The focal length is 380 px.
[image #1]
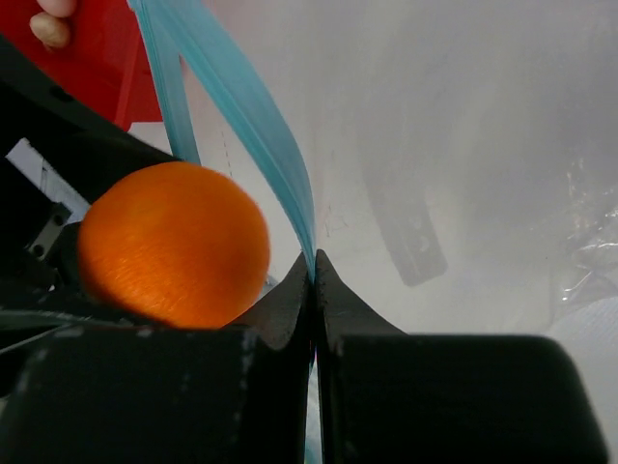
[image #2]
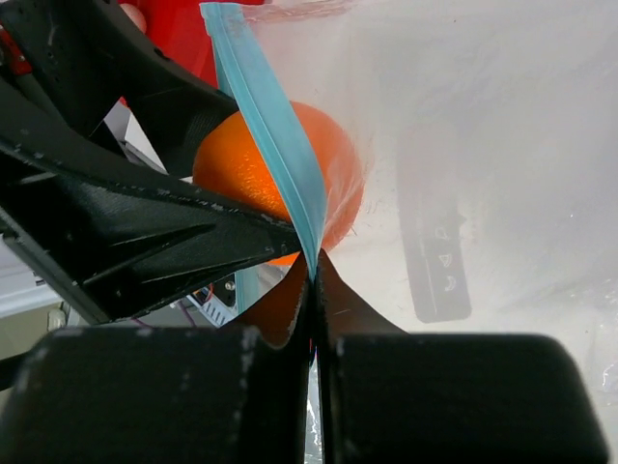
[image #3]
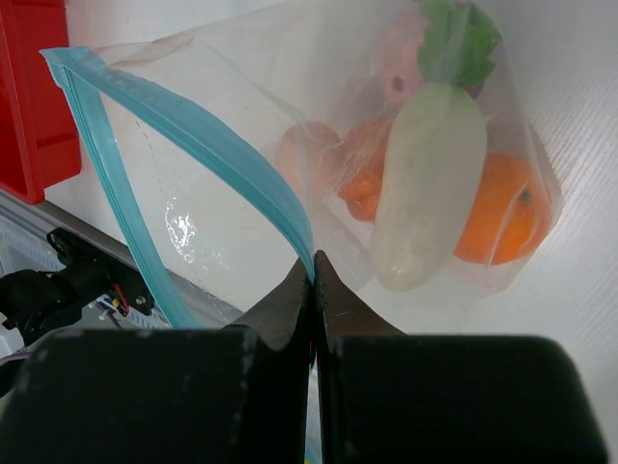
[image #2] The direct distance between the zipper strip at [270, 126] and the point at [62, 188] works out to 71 mm.
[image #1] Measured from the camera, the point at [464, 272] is 341 mm away.
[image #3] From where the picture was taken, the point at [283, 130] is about 370 mm away.
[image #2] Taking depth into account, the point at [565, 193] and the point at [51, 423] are 380 mm apart.
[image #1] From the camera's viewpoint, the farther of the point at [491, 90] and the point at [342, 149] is the point at [342, 149].
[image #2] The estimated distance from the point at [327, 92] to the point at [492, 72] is 176 mm.
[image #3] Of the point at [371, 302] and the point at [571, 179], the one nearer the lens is the point at [571, 179].
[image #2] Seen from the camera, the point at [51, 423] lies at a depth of 30 mm.
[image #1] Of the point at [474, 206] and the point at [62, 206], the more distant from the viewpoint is the point at [474, 206].
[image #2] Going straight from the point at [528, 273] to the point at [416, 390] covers 364 mm.
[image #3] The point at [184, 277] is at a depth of 513 mm.
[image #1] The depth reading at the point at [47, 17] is 510 mm.
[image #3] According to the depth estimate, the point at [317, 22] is 317 mm from the camera.
